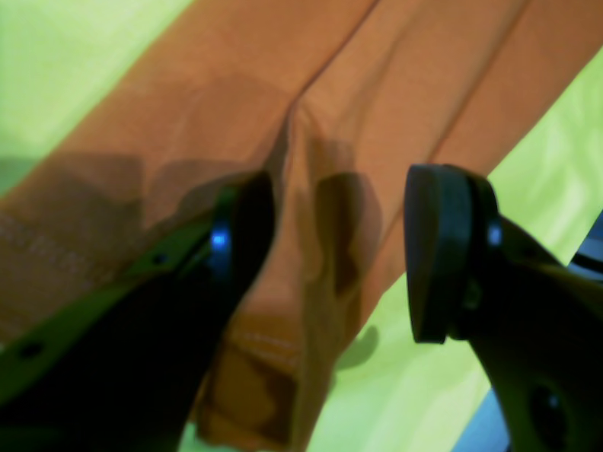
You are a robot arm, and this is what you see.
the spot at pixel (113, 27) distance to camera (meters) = 0.116
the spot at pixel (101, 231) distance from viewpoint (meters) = 0.117
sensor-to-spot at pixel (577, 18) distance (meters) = 0.183
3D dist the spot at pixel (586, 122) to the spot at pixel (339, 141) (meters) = 0.152
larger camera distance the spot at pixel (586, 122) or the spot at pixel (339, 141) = spot at pixel (586, 122)
